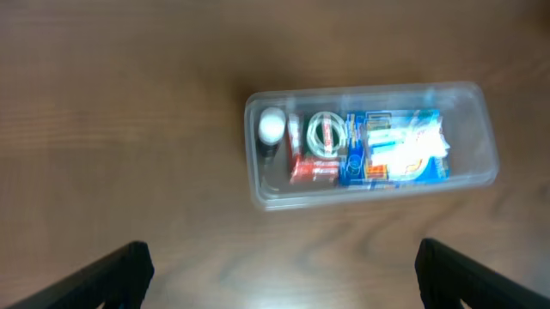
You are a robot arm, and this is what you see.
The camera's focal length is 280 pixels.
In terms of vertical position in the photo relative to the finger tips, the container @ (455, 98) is further up.
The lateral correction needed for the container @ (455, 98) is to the right.
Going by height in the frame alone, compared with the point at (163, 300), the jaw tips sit higher.
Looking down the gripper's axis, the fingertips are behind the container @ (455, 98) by 12.4 in.
